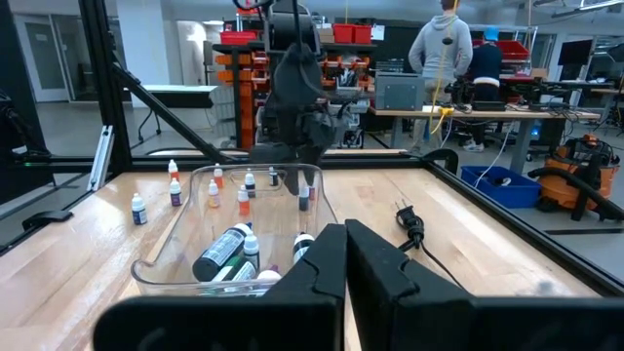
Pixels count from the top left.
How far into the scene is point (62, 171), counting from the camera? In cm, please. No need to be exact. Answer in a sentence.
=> From the lens, point (62, 171) is about 68 centimetres away.
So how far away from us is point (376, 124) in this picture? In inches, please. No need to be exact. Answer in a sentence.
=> Looking through the camera, point (376, 124) is about 105 inches away.
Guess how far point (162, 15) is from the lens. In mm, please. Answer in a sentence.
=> In this image, the depth of point (162, 15) is roughly 4096 millimetres.
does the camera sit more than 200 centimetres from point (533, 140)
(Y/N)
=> Y
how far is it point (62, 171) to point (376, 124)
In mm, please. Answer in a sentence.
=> Going straight from point (62, 171) to point (376, 124) covers 2297 millimetres.
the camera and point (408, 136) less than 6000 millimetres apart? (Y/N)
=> Y
